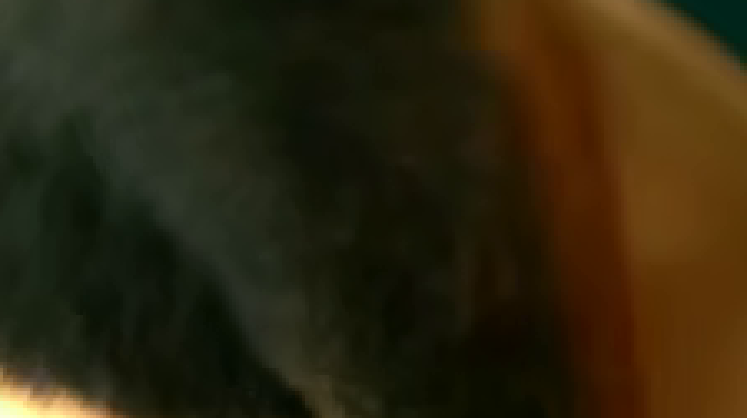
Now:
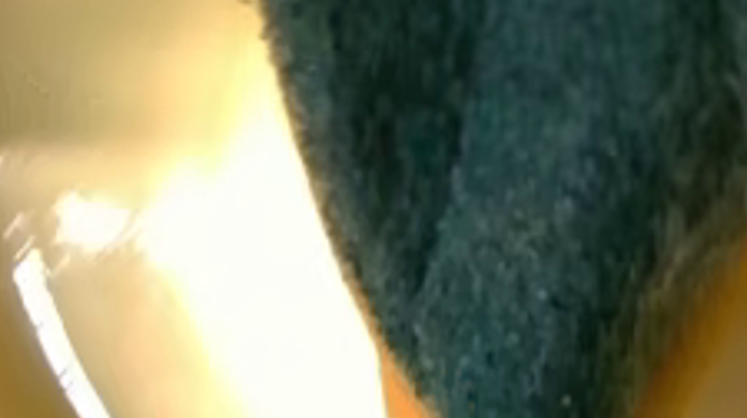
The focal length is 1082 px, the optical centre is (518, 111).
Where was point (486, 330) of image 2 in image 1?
moved
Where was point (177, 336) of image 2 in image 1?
out of view
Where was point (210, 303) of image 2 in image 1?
out of view
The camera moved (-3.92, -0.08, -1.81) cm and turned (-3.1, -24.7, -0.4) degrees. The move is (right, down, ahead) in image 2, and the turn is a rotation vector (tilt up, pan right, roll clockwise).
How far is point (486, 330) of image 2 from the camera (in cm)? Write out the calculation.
In image 1: it moved, so can't triangulate
Estimated depth ~ 7.7 cm
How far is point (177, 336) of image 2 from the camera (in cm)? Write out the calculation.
In image 1: out of view, so can't triangulate
Estimated depth ~ 12.0 cm
